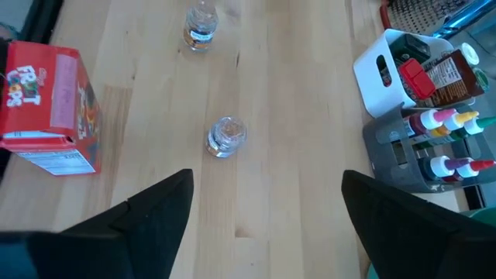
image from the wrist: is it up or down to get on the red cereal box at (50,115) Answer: up
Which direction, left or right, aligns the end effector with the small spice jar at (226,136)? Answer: left
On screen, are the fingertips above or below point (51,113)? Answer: below
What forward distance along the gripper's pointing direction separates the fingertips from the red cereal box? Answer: about 60 millimeters
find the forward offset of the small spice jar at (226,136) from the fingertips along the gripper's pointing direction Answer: about 168 millimeters
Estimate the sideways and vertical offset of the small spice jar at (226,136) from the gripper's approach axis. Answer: 33 millimeters to the left, 41 millimeters down
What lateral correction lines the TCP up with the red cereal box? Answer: 137 millimeters to the left
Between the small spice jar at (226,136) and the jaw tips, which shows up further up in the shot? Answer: the small spice jar at (226,136)
